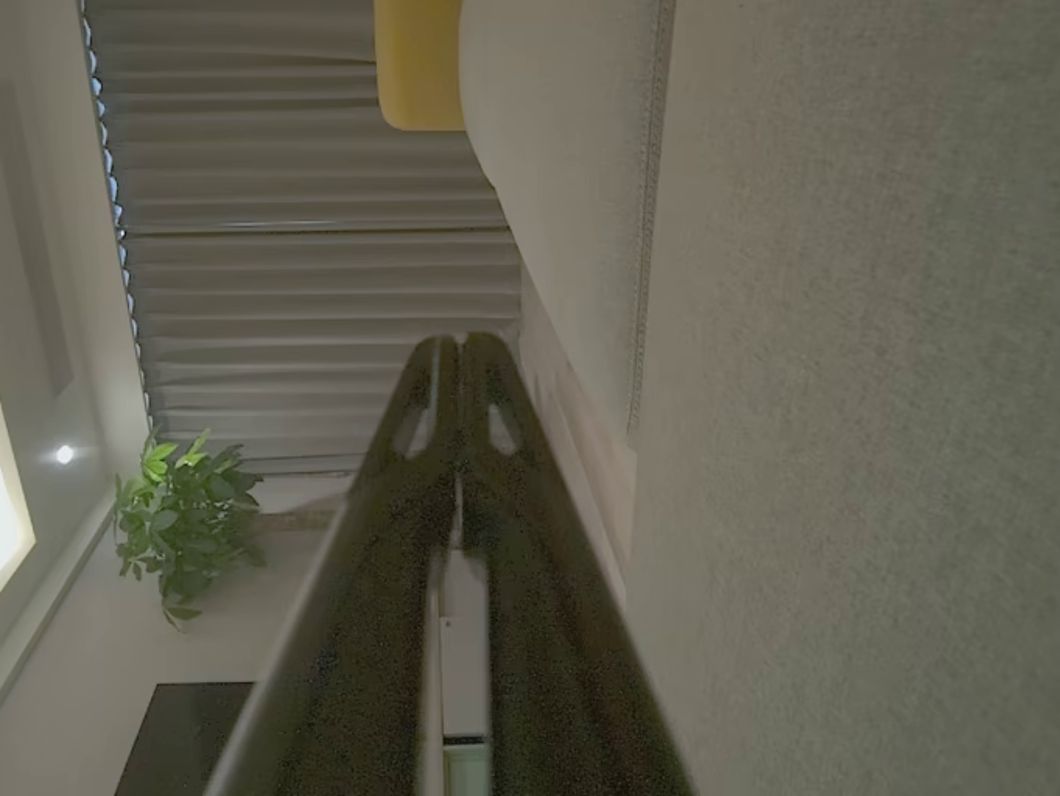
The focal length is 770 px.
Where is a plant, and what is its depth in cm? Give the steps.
Position in the image: (184, 505)
Edges: (122, 566), (245, 472)
Apparent size = sqrt((245 - 122)^2 + (566 - 472)^2) = 155 px
Real size ≈ 69.8 cm
Depth = focal length * real size / apparent size = 770 * 69.8 / 155 = 346.7 cm
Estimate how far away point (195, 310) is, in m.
3.974
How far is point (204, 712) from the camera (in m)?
2.803
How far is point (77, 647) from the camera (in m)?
3.200
